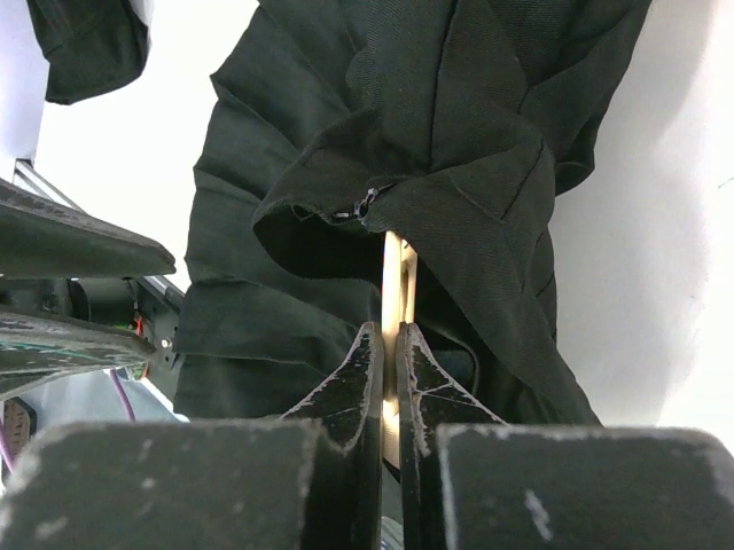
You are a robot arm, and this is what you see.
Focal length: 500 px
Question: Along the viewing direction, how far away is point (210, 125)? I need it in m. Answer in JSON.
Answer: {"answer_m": 0.467}

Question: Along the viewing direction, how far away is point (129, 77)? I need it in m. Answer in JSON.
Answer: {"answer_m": 0.562}

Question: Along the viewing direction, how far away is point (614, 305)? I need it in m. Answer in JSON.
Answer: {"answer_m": 0.312}

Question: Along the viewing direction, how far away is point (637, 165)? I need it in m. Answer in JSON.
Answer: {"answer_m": 0.299}

